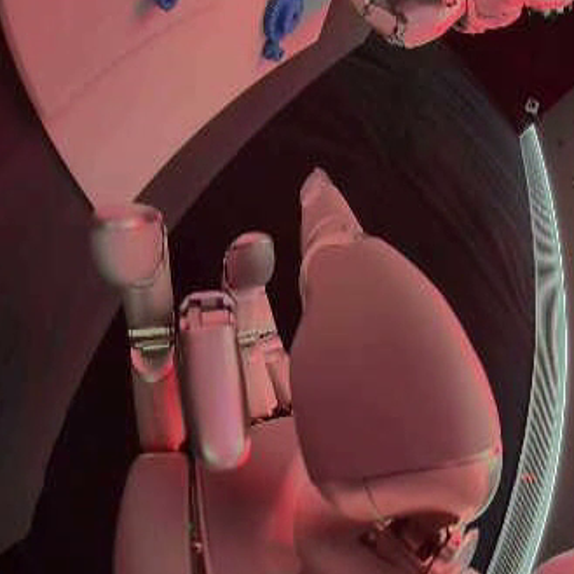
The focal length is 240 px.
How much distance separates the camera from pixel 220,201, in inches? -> 13.5 in.
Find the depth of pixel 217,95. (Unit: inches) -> It's about 8.5 in away.
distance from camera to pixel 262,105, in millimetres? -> It's 333 mm away.
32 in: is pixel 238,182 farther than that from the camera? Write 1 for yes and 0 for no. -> 0
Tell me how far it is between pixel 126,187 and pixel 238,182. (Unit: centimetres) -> Around 20.2 cm.
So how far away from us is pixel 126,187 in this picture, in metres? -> I'd estimate 0.177 m.
